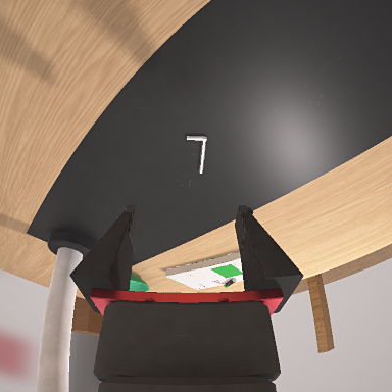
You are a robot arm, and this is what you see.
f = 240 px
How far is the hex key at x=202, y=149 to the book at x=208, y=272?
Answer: 303 mm
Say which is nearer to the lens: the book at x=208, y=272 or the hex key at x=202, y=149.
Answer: the hex key
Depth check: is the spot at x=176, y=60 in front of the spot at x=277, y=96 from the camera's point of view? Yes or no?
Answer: yes
